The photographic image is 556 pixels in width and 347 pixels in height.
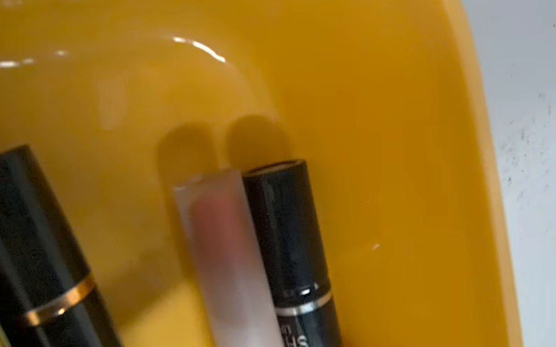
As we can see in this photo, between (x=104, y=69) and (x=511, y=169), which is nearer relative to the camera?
(x=104, y=69)

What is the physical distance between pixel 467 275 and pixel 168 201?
0.079 meters

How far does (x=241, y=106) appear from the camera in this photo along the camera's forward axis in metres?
0.139

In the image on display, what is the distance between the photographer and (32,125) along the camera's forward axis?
0.107 metres

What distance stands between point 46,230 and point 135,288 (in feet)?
0.113

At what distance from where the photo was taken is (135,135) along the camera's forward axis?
12.1 centimetres

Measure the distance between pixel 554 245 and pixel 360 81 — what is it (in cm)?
20.5

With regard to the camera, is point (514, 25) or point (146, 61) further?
point (514, 25)

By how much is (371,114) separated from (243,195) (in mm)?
39

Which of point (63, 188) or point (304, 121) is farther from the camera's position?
point (304, 121)

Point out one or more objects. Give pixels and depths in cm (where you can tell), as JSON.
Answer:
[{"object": "silver band", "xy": [305, 307]}, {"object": "gold band", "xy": [61, 302]}, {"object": "frosted pink lipstick", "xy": [243, 313], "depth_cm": 12.5}]

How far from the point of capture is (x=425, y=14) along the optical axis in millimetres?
97

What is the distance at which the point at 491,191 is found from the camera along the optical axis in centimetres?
10.6

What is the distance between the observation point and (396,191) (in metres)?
0.121

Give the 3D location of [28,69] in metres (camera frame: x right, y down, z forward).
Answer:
(-0.057, -0.022, 0.106)

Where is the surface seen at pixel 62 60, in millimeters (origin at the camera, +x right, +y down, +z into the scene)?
(-51, -25, 109)

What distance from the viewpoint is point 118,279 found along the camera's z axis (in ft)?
0.392

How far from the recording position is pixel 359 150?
125 millimetres
